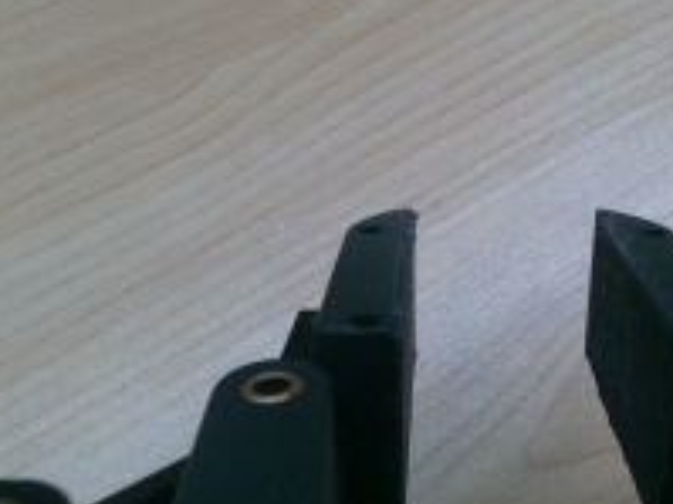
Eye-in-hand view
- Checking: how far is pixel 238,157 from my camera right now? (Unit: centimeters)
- Somewhere near 18.7 cm.
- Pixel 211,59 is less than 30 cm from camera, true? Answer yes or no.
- Yes
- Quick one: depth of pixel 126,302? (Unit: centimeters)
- Somewhere near 17.0 cm.
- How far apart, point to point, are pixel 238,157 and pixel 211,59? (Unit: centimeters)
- Around 3.7 cm.
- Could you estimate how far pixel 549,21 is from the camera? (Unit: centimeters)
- That's 19.4 cm.
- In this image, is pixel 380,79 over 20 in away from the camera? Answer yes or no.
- No
